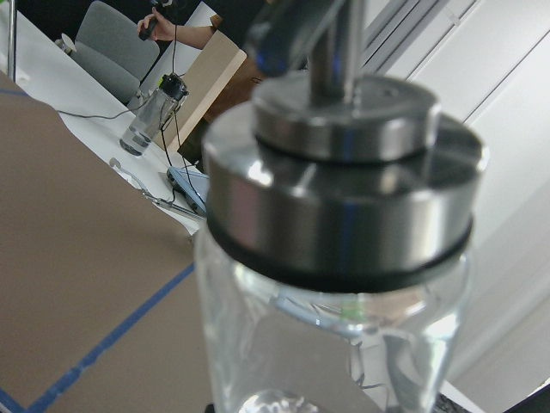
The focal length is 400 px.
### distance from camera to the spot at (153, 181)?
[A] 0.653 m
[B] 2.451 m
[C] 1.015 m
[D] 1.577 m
[C]

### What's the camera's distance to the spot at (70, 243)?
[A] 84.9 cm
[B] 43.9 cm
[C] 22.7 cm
[B]

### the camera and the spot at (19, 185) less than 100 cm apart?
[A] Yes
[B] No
[A]

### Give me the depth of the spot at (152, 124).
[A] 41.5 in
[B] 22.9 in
[A]

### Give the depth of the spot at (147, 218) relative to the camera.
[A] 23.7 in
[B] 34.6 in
[A]

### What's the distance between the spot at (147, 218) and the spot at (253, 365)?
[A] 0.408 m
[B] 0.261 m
[A]

